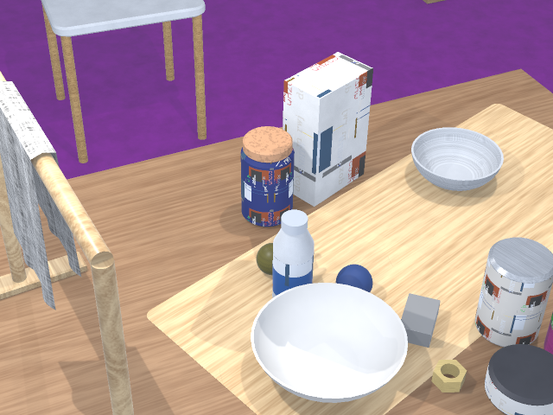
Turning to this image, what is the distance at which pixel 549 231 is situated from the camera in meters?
1.223

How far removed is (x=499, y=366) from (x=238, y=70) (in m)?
2.403

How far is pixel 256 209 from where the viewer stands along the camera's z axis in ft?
3.935

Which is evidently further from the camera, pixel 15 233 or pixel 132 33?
pixel 132 33

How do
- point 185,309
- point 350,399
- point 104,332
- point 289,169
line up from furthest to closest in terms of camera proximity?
point 289,169, point 185,309, point 350,399, point 104,332

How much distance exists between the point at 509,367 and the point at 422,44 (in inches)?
101.78

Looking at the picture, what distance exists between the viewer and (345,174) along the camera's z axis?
4.187 ft

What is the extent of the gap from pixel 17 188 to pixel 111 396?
0.212 m

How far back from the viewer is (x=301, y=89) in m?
1.164

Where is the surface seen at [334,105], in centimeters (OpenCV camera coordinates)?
(7.4, -13.0, 117.9)

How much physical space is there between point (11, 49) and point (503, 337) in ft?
8.913

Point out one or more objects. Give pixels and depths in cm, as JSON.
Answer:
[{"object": "bowl", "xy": [456, 158], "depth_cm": 133.6}, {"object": "bottle", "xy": [292, 253], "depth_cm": 104.7}]

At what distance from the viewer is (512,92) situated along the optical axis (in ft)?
4.894

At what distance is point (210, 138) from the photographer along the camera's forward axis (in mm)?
2942

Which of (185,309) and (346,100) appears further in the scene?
(346,100)

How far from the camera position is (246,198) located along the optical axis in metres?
1.200

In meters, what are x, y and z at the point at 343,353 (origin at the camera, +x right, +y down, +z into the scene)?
(0.076, 0.164, 1.045)

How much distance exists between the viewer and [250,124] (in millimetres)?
3010
